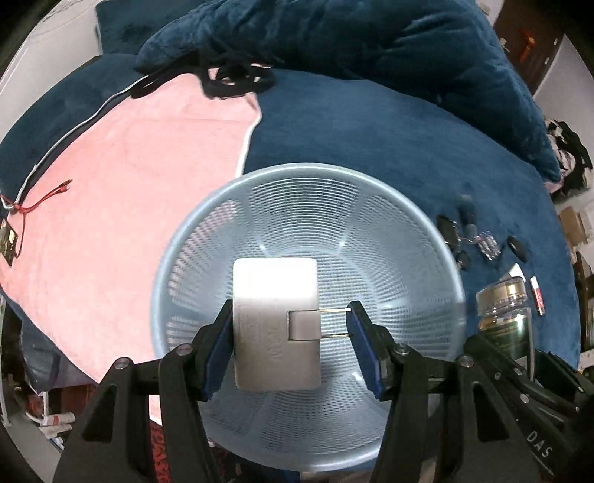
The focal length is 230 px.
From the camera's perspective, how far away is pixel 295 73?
0.485 metres

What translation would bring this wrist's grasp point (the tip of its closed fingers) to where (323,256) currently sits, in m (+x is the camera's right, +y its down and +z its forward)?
(0.030, -0.025, 0.120)

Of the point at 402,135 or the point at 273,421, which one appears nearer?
the point at 273,421

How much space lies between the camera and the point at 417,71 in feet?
1.368

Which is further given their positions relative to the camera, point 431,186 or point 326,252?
point 431,186

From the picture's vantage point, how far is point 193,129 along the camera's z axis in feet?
1.082

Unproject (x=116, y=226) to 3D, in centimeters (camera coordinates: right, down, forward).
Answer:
(-24.3, -2.9, 23.7)

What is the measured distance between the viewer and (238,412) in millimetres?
147

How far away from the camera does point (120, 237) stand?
9.14 inches

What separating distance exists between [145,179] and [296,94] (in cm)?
35.8

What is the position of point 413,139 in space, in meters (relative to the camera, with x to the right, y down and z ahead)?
(0.241, -0.223, 0.388)

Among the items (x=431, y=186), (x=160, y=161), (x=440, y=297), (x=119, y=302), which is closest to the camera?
(x=440, y=297)

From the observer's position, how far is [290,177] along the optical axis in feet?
0.678

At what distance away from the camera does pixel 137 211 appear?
25.0 centimetres

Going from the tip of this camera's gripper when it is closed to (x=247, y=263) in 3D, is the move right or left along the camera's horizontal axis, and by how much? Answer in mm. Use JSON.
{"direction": "left", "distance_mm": 23}

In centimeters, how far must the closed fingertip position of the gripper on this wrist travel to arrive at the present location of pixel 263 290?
3.6

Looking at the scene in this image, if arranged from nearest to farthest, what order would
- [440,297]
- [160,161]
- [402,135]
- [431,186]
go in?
[440,297] → [160,161] → [431,186] → [402,135]

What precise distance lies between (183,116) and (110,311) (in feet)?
1.202

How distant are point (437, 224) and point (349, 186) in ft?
0.565

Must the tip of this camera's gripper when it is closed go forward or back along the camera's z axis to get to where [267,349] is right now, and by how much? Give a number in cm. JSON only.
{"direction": "back", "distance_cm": 3.5}

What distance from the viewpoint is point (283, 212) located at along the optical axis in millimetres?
233

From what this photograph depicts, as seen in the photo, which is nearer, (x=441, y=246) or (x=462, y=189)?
(x=441, y=246)

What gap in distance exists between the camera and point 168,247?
0.536ft

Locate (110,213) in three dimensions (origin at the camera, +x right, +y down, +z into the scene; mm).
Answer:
(-266, -49, 243)

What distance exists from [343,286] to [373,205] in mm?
90

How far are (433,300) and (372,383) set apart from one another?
155mm
